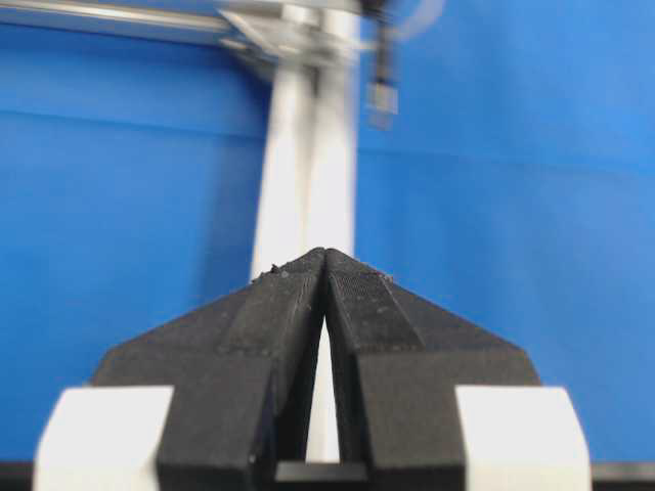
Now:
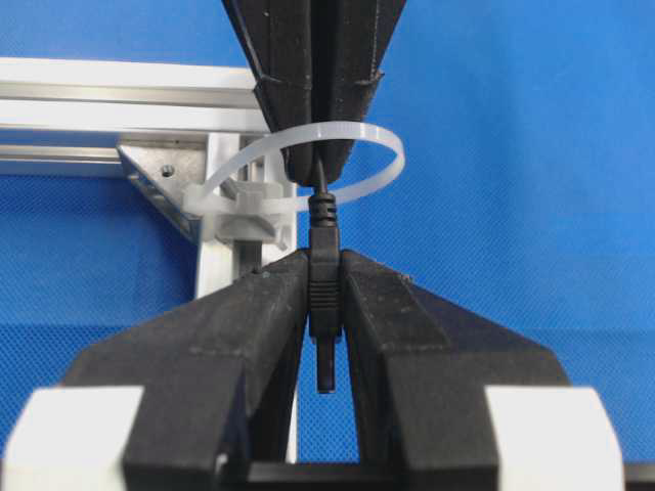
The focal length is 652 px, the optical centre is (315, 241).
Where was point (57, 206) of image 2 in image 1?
[167, 60]
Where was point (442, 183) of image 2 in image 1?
[449, 71]
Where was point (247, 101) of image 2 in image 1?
out of view
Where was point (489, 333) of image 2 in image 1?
on the gripper
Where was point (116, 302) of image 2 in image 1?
[211, 120]
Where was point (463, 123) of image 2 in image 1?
[465, 36]
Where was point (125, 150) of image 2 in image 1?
[224, 15]
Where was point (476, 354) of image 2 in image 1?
on the gripper
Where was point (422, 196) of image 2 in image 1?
[434, 78]
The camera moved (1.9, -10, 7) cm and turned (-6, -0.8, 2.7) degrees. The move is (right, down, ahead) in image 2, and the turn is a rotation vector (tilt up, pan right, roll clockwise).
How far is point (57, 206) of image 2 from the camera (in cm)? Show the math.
Same point in image 1: (167, 60)
Lens distortion: small
Without the rotation = (167, 60) rotated by (6, 0.8, -2.7) degrees = (161, -8)
Disparity in y = -8 - 206 = -214 px
Pixels from centre = -8 - 241 = -249 px
Depth = (focal length × move down - pixels from centre × move ahead) / disparity = (652 × (-10) - (-249) × 7) / (-214) = (-6520 - (-1743)) / (-214) = -4777 / (-214) = 22.3 cm
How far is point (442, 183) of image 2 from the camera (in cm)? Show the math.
Same point in image 1: (449, 71)
Lens distortion: small
Without the rotation = (449, 71) rotated by (6, 0.8, -2.7) degrees = (453, -12)
Disparity in y = -12 - 183 = -195 px
Pixels from centre = -12 - 241 = -253 px
Depth = (focal length × move down - pixels from centre × move ahead) / disparity = (652 × (-10) - (-253) × 7) / (-195) = (-6520 - (-1771)) / (-195) = -4749 / (-195) = 24.4 cm
